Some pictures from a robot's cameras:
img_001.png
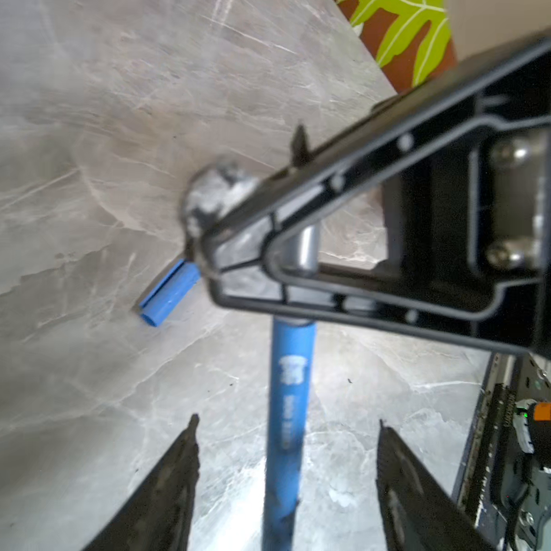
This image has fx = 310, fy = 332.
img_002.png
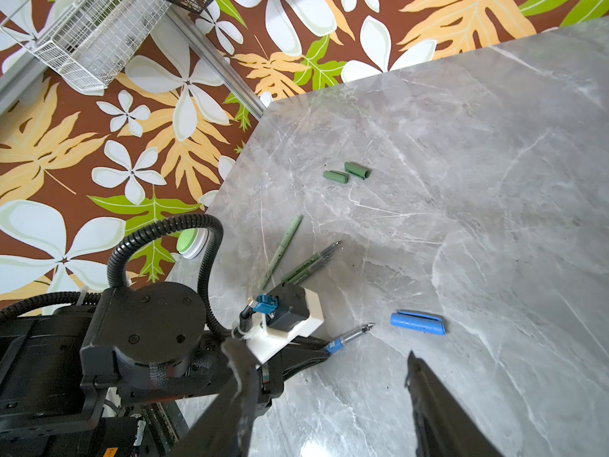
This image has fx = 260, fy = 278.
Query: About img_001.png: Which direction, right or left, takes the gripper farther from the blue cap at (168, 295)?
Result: right
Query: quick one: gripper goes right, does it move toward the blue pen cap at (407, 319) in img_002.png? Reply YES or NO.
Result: YES
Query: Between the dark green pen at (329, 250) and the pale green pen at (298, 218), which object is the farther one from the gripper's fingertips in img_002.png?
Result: pale green pen
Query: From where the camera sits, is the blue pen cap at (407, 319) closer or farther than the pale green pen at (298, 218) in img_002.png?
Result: closer
